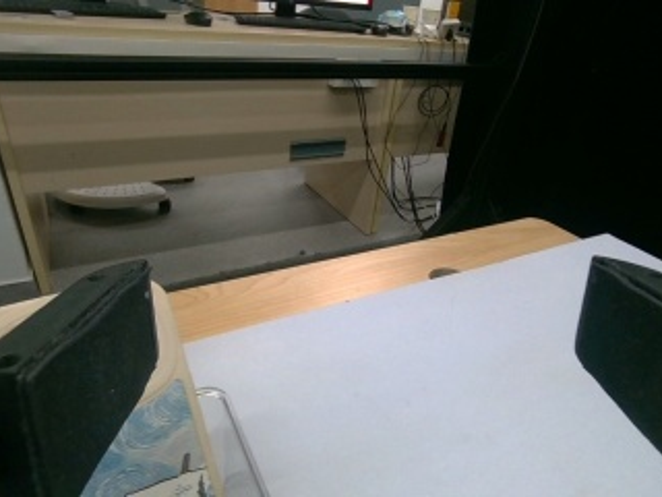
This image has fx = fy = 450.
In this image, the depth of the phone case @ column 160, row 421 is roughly 19.0 cm.
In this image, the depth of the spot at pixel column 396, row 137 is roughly 168.6 cm.
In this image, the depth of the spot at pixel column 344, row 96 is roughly 149.1 cm.
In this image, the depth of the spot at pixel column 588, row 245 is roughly 55.5 cm.
